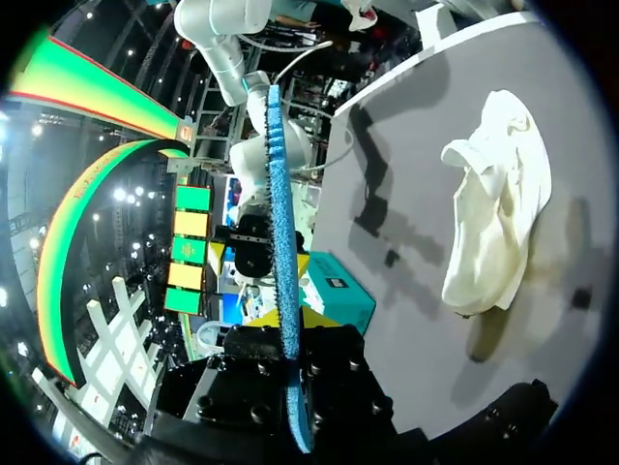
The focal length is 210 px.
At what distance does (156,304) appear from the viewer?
558.1cm

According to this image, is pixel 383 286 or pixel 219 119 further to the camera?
pixel 219 119

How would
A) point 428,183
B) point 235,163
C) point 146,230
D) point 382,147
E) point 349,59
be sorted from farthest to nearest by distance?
point 146,230 → point 349,59 → point 382,147 → point 235,163 → point 428,183

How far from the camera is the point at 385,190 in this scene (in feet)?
1.586

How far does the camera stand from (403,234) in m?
0.403

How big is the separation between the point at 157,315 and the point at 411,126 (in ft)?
27.016

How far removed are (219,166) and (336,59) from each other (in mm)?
1965

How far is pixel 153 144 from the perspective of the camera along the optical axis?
397.5 cm

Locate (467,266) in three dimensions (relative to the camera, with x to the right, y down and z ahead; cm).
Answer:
(18.4, 3.9, 17.1)

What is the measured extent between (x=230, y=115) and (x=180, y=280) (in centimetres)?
629.9

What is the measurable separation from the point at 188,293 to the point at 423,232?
7.462 metres

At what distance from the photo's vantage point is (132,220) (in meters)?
4.247

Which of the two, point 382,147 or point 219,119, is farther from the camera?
point 219,119

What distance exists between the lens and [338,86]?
87.39 inches

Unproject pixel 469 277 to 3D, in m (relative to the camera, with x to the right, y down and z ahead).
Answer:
(0.184, 0.050, 0.166)

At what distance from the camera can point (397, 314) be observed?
1.253 ft

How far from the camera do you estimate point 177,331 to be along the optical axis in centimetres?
580.1

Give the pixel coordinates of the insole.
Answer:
(281, 243)
